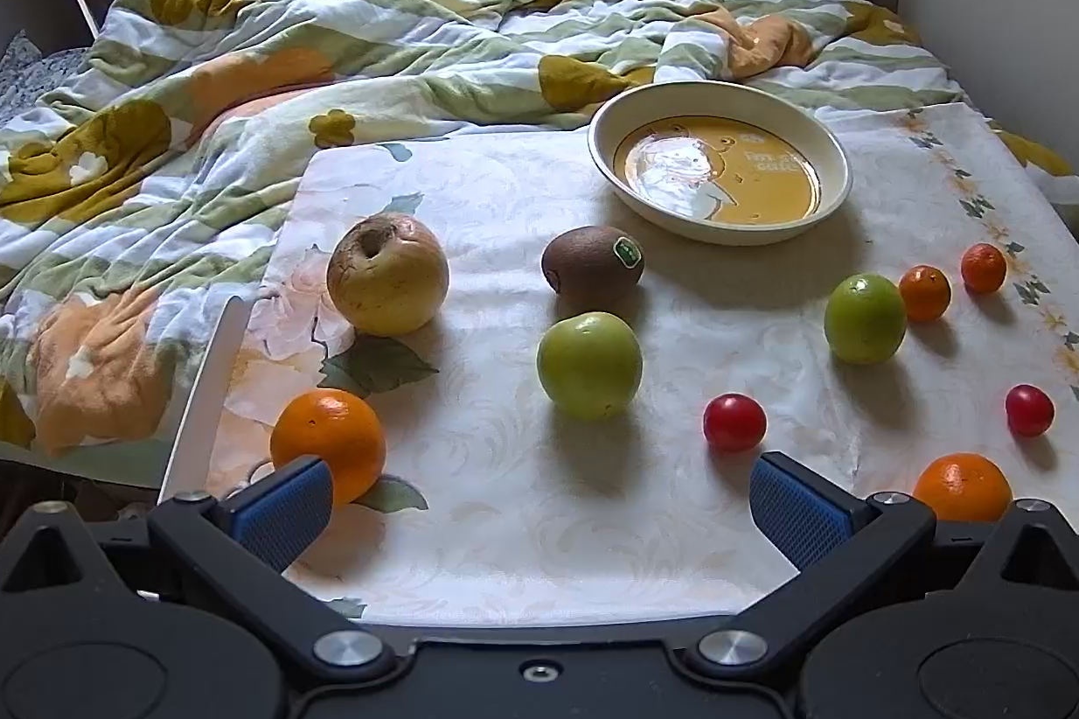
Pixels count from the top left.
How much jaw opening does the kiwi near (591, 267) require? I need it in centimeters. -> Close to 5 centimeters.
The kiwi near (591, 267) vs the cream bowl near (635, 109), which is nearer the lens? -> The kiwi is nearer the lens.
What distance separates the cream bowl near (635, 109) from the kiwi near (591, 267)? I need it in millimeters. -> roughly 203 millimeters
